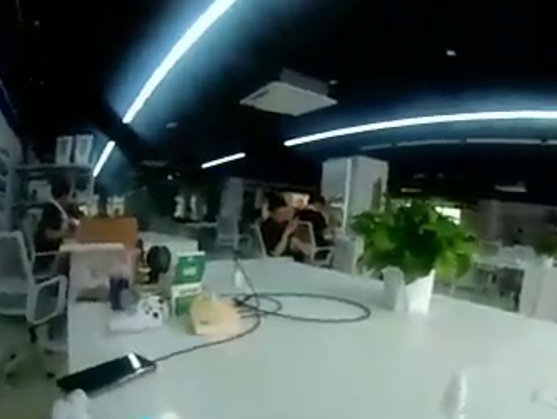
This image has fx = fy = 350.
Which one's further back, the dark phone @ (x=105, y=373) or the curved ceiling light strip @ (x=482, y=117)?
The curved ceiling light strip is further.
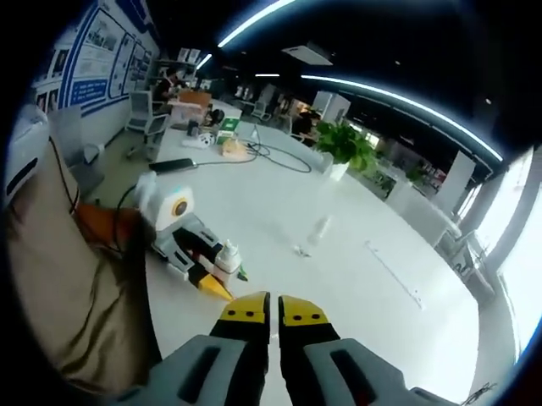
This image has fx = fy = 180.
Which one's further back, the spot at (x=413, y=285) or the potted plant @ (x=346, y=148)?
The potted plant @ (x=346, y=148) is further.
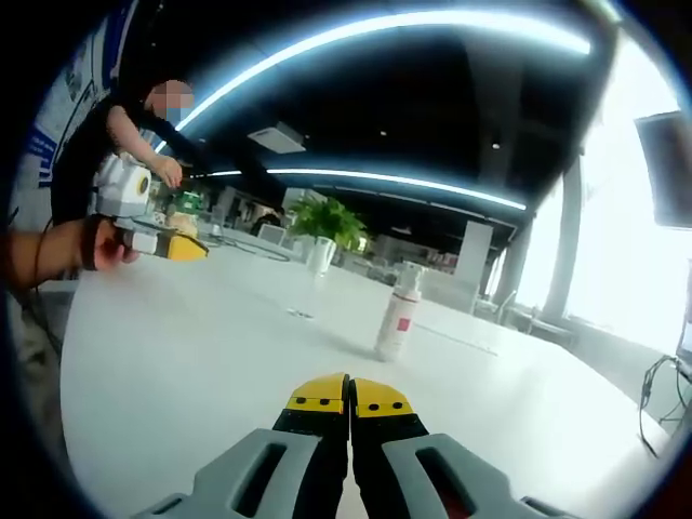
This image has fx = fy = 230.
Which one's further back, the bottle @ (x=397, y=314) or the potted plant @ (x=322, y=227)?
The potted plant is further.
